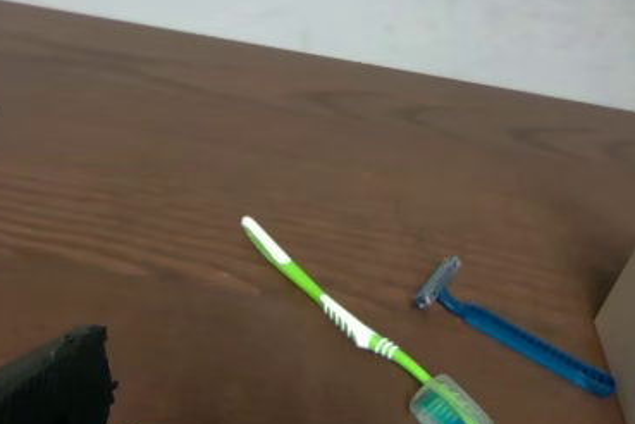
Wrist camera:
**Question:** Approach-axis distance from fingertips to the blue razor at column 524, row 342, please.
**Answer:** 166 millimetres

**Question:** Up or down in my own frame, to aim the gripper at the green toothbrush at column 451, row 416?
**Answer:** down

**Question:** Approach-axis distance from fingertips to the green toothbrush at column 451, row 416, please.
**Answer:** 108 millimetres

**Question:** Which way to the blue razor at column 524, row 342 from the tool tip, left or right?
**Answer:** right

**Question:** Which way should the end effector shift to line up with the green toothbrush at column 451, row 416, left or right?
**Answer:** right

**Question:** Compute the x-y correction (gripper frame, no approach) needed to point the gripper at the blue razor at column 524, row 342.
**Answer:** right 90 millimetres, then down 163 millimetres

